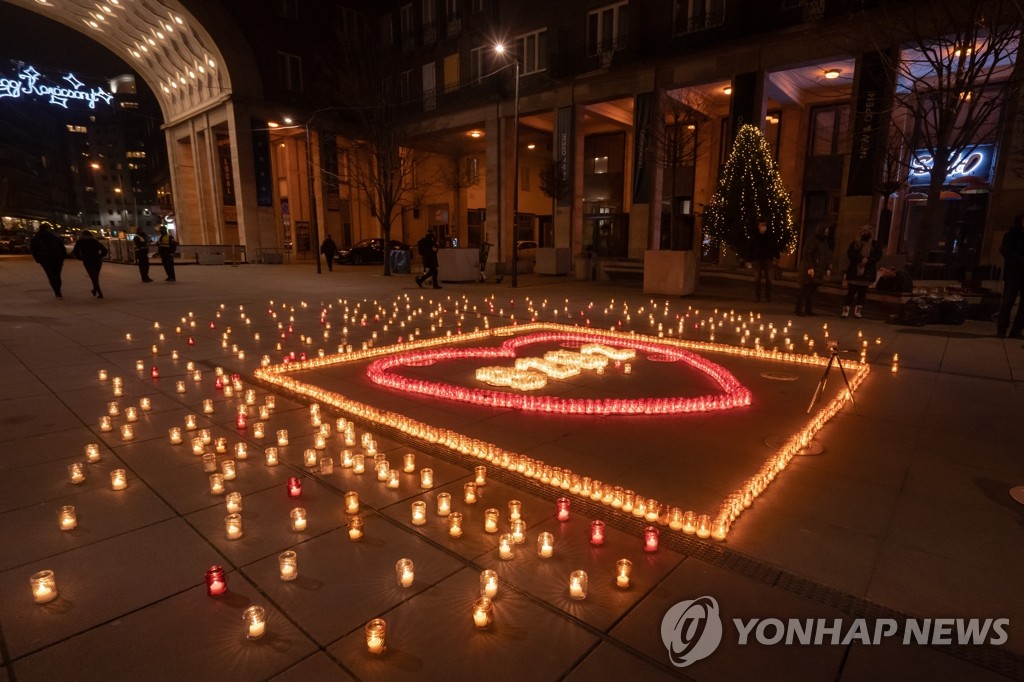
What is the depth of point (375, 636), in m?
2.426
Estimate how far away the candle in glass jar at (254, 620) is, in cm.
255.9
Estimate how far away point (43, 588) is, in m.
2.787
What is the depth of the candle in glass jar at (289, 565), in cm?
298.0
